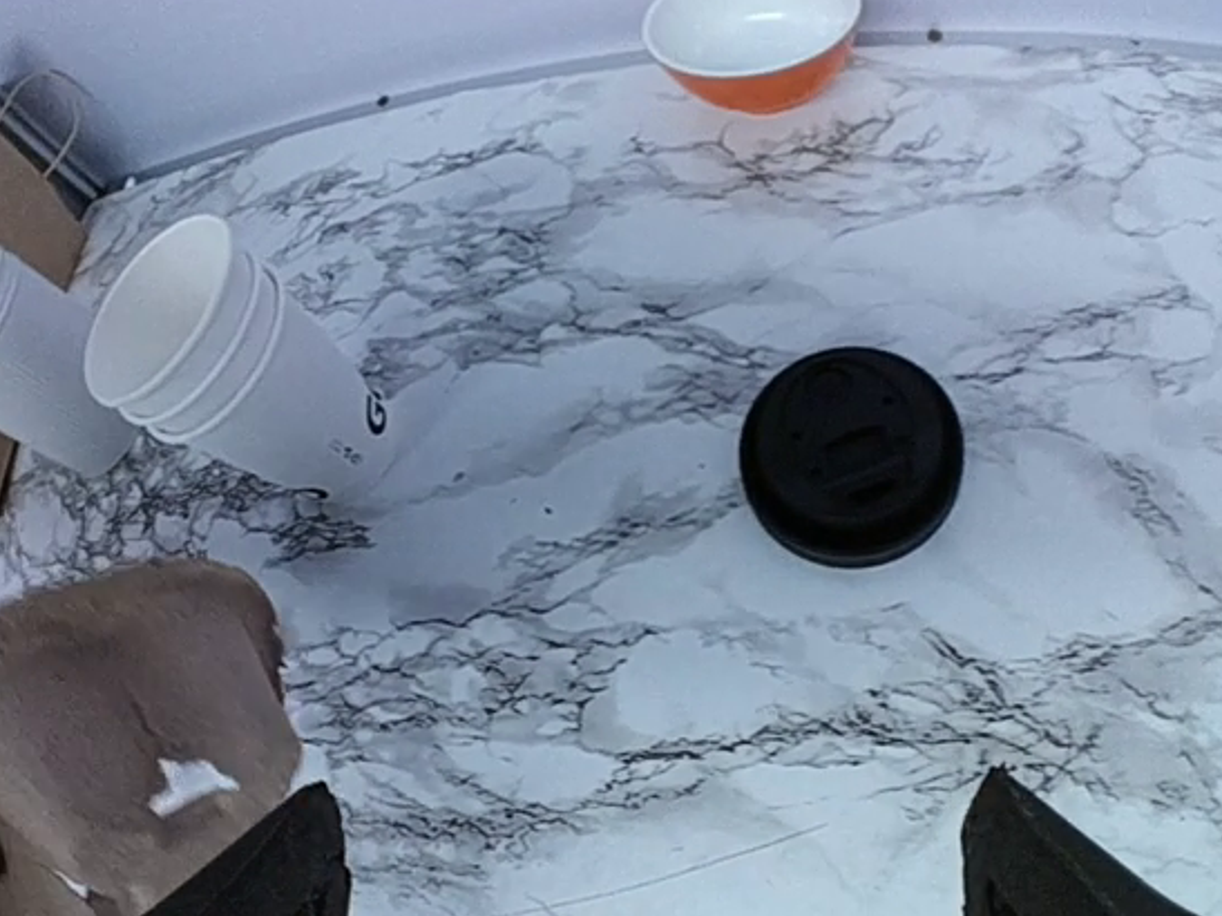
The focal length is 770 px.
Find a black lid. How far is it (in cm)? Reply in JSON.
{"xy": [852, 454], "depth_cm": 28.2}
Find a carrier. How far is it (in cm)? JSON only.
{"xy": [108, 742], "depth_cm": 11.6}
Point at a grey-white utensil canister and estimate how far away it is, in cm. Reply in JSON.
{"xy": [30, 363], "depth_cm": 37.0}
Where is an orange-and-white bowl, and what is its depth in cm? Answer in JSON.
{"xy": [753, 27], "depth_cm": 39.5}
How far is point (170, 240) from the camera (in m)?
0.28
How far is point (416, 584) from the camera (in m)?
0.34
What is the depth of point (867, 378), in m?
0.29
